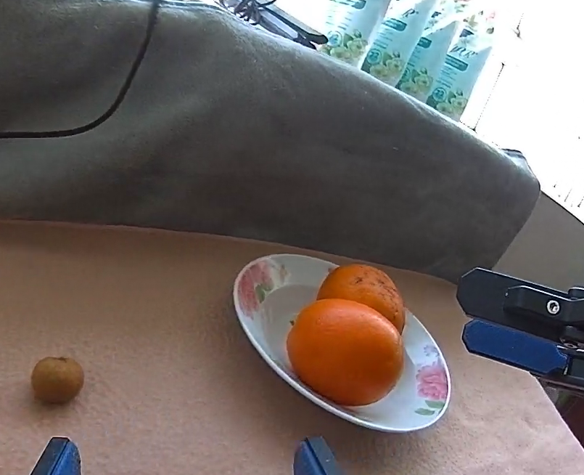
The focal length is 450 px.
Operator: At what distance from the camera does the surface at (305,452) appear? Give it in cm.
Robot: 10.3 cm
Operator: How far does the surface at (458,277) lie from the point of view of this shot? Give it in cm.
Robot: 55.8 cm
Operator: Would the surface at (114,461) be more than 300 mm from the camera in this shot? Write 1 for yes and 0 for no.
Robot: 0
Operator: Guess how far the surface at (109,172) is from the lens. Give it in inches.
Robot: 11.6 in
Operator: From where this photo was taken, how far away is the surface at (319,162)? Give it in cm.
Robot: 37.8 cm
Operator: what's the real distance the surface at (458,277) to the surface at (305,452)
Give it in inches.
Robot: 19.8 in
